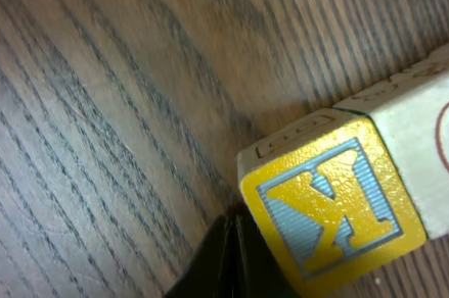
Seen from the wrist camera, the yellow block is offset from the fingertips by 0.8 in to the right.
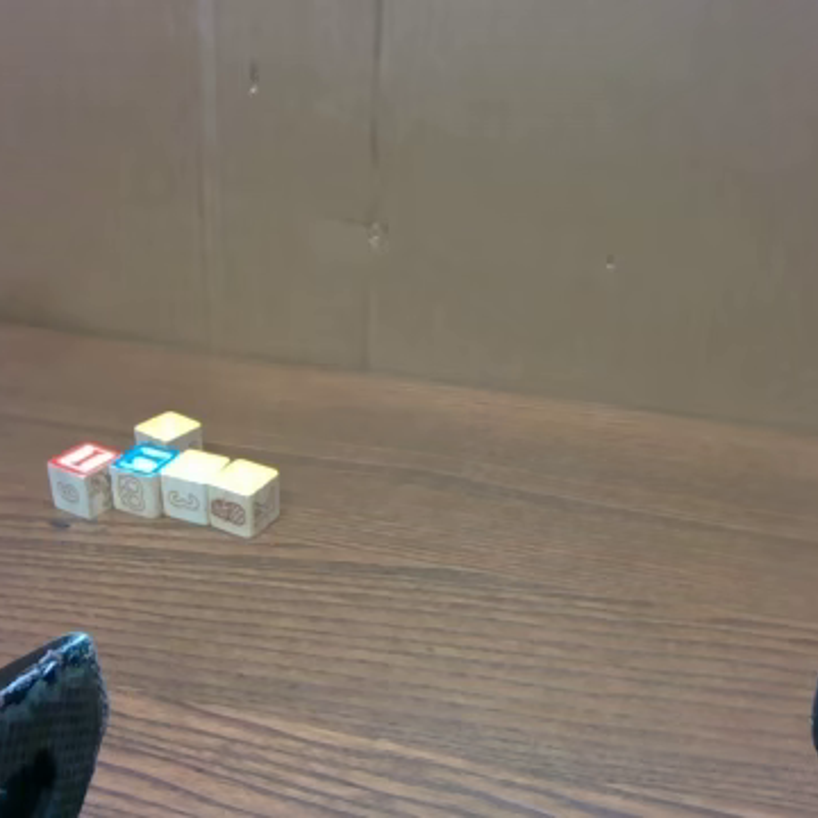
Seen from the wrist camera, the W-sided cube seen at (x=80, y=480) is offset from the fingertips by 8.4 in to the left.
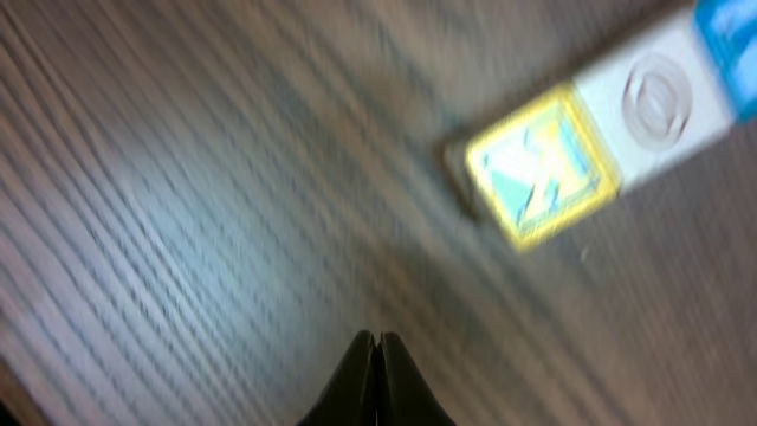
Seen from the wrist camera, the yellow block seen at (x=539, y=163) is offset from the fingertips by 1.6 in to the right.
